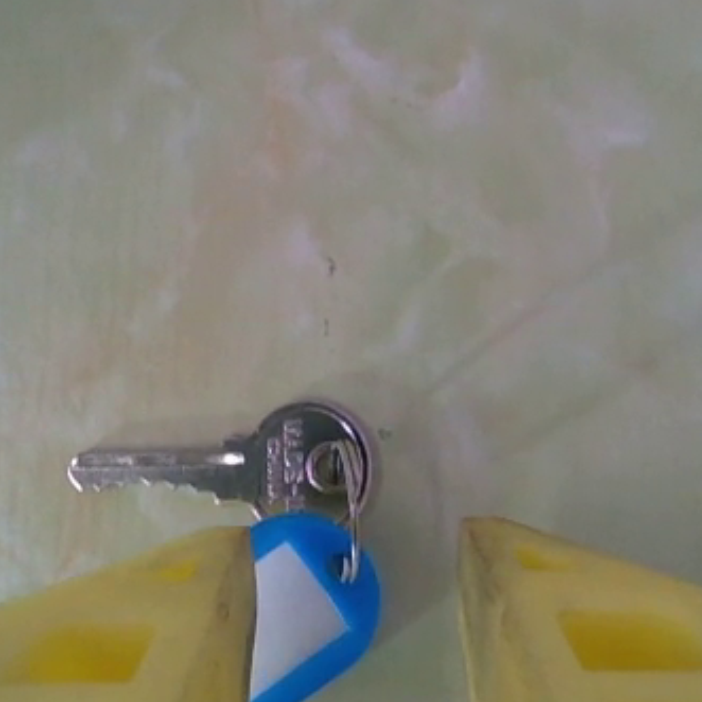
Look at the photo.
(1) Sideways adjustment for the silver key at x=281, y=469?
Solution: 1.0 cm to the left to line up with the silver key at x=281, y=469.
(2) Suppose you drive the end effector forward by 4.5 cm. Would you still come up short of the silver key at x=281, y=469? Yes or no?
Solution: no
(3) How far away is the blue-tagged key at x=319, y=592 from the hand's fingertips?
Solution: Approximately 1.9 cm.
